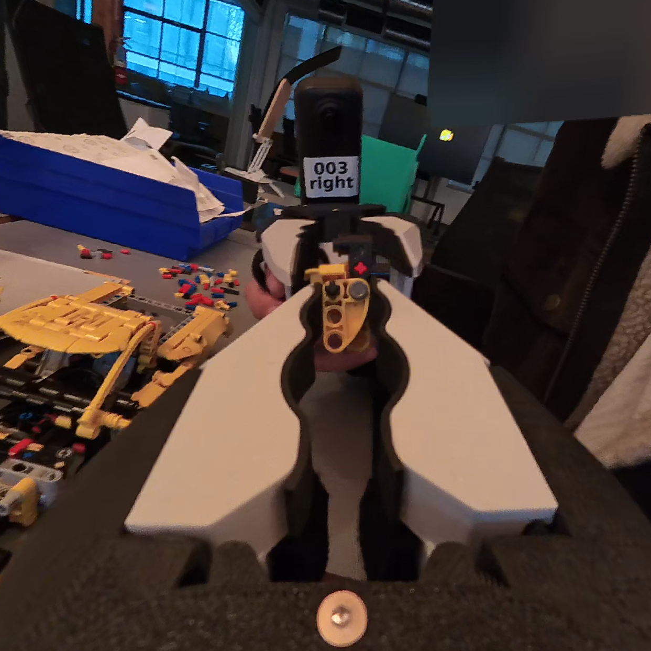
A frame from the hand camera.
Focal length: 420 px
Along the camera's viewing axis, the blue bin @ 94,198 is 58 centimeters out.
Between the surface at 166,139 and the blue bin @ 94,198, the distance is 20 centimeters.
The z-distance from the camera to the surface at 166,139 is 71 centimeters.
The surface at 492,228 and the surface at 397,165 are 38 centimeters apart.
